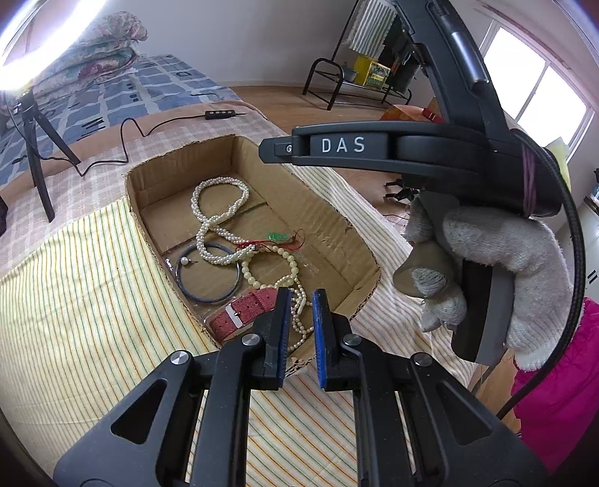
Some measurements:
Which one is deeper in the image, the point at 356,99 or the point at 199,324? -> the point at 356,99
How far is the point at 145,308 from me, looking through this camera? Say it as you would aloud. -> eighteen centimetres
the depth at the point at 271,117? Say it as you would aloud. -> one hundred twenty-five centimetres
how far apart the point at 145,308 and the point at 271,117
Say it as you would aloud. -> one hundred thirty-two centimetres
Is the point at 265,259 located more distant from the camera compared to the point at 265,180? Reply YES or NO. -> NO
Estimate depth: the point at 167,217. Say it as you would aloud. -> twenty-five centimetres
Give the 3D distance separating the point at 356,99 and the point at 167,217. Say it as you would aloud. -> two hundred forty-seven centimetres
